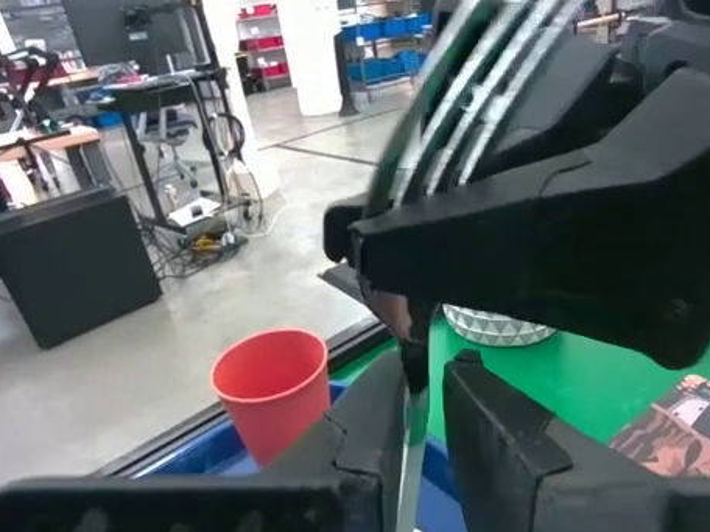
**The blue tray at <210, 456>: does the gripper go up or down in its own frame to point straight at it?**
Down.

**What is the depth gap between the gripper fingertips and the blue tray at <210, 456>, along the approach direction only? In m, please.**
Roughly 0.273m.

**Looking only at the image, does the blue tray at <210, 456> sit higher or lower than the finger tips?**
Lower.

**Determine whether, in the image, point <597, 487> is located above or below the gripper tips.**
Below.

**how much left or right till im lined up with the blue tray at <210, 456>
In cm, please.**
15.9cm to the left.

